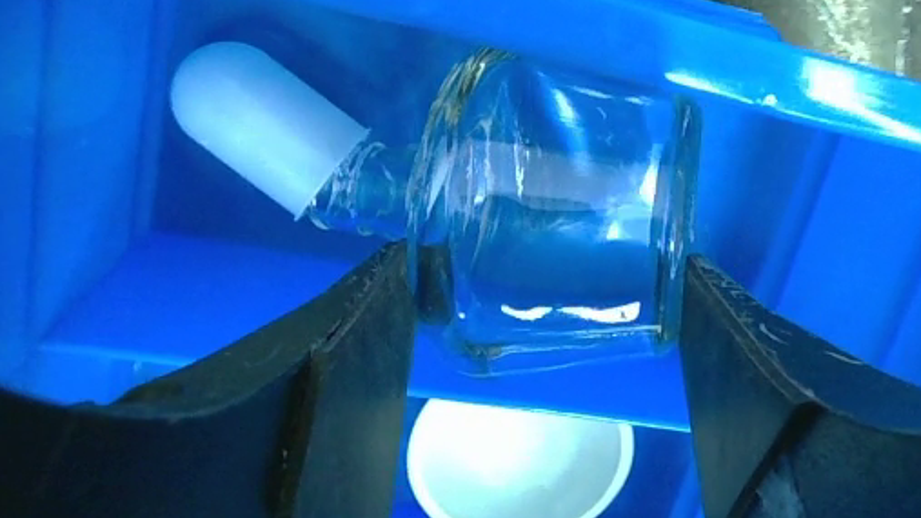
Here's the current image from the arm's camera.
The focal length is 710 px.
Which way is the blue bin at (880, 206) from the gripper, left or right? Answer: Right.
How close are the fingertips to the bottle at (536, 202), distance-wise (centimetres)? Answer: 2.7 cm.
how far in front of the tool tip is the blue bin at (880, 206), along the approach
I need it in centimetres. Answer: 2.6 cm.
